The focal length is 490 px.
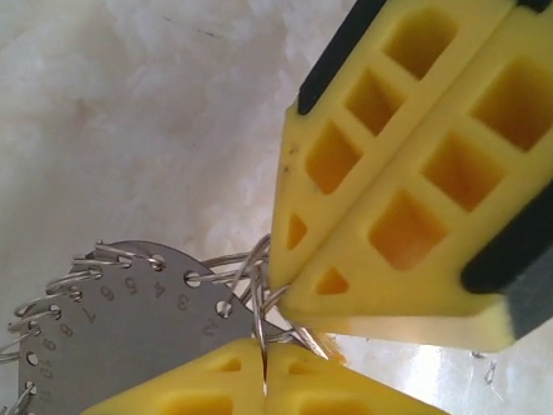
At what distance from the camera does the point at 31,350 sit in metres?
0.129

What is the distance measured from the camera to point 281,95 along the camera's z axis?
0.258m

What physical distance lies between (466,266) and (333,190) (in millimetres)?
25

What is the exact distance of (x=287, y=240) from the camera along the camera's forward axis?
89 millimetres

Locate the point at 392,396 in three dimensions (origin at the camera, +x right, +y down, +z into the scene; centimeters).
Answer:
(1.7, 2.7, 7.2)

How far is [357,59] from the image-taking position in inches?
3.29

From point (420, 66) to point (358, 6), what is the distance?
0.015 metres

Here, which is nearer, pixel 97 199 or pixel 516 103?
pixel 516 103

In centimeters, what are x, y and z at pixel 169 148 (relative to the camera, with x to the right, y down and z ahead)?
(-5.1, -2.8, 23.3)

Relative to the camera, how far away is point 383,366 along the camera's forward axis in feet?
0.710

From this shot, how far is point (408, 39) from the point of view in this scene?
8.1cm

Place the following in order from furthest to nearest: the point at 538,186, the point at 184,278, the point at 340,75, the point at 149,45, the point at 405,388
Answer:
the point at 149,45 → the point at 405,388 → the point at 184,278 → the point at 340,75 → the point at 538,186

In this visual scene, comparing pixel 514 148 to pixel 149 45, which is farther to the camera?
pixel 149 45

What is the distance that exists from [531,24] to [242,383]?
0.213 feet

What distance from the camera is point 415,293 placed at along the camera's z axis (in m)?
0.071

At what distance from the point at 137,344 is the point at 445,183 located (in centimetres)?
7.9

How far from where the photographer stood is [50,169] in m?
0.216
